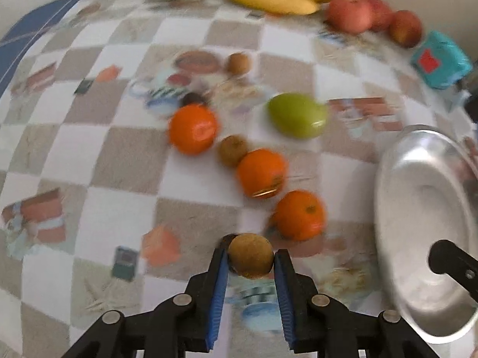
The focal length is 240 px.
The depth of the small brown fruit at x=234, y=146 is 6.9 in.
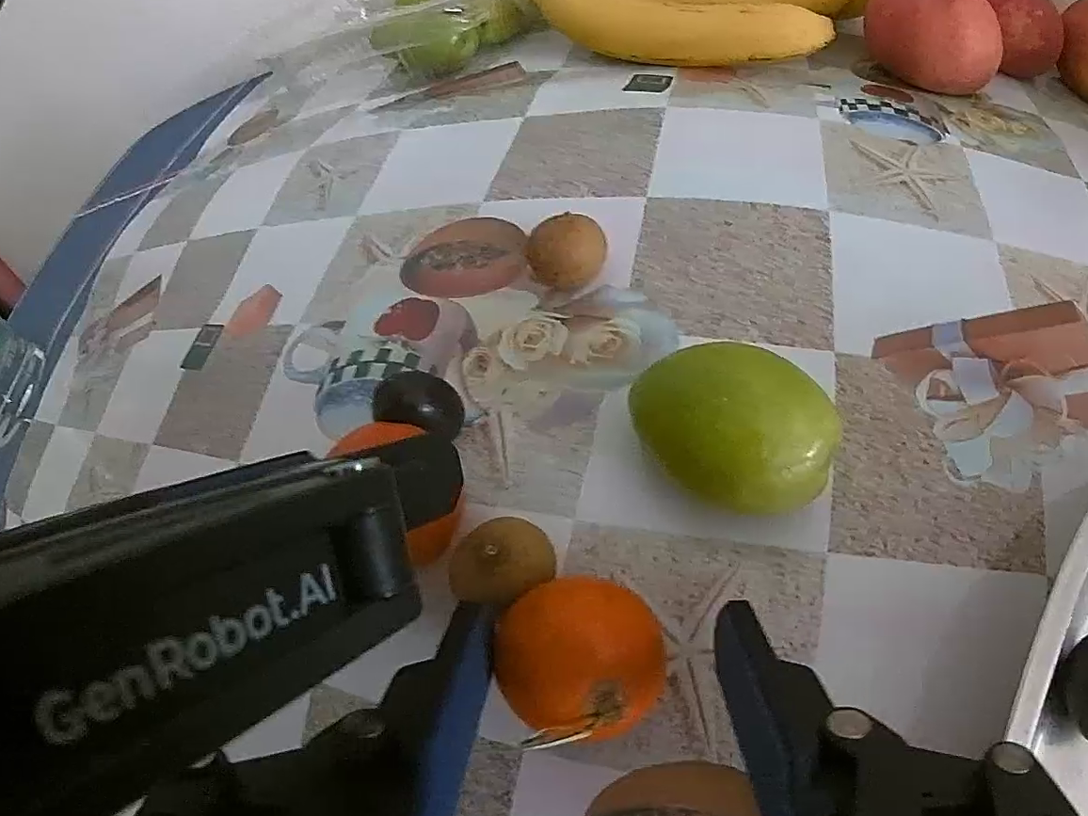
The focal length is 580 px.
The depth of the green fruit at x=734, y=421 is 4.7 in.
